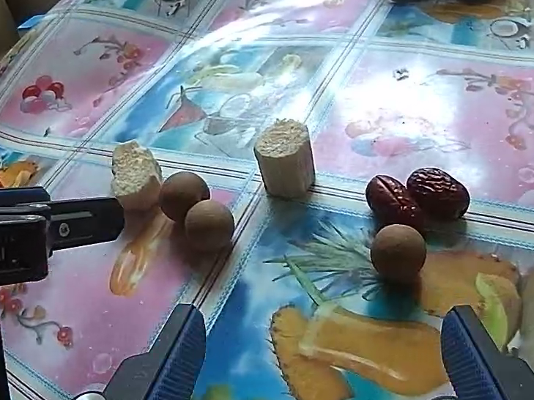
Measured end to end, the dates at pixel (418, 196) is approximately 3 centimetres.
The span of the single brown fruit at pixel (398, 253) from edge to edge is 2 centimetres.
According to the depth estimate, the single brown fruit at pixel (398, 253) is 16 centimetres from the camera.
